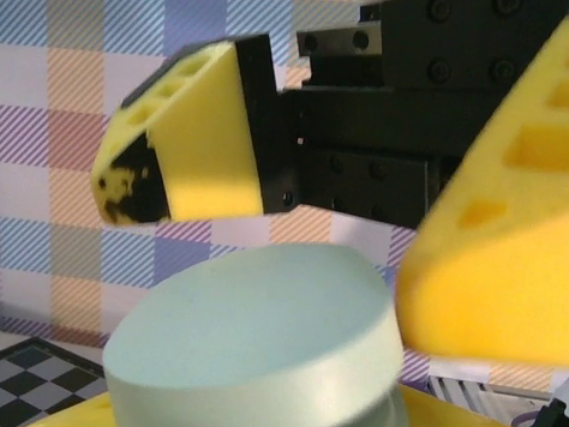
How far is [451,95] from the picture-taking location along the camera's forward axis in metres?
0.13

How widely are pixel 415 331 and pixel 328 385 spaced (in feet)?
0.06

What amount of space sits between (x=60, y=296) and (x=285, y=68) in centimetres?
51.1

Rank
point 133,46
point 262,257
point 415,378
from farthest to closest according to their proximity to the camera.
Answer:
point 415,378, point 133,46, point 262,257

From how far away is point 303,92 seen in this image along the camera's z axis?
0.16 metres

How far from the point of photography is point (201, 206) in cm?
14.0

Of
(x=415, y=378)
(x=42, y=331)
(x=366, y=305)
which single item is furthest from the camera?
(x=42, y=331)

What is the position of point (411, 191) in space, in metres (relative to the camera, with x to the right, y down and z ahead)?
(0.038, -0.007, 0.145)

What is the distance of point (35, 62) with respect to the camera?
68.4 cm

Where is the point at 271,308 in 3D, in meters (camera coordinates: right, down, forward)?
(-0.002, 0.013, 0.065)

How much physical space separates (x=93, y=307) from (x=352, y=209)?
699 millimetres

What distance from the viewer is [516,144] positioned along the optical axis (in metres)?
0.07

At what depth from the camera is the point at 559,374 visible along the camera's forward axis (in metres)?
0.70

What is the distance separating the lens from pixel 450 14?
0.389 ft

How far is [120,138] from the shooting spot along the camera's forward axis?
4.84 inches

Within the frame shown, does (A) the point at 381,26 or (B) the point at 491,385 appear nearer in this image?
(A) the point at 381,26

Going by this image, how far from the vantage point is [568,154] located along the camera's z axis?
6.7cm

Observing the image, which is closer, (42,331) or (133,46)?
(133,46)

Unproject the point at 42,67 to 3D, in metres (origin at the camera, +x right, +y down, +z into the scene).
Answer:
(-0.358, -0.216, 0.685)

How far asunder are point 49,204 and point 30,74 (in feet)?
0.64

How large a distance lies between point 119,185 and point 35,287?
2.460ft

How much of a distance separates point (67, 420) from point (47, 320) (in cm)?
80.4

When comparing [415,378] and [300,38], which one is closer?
[300,38]
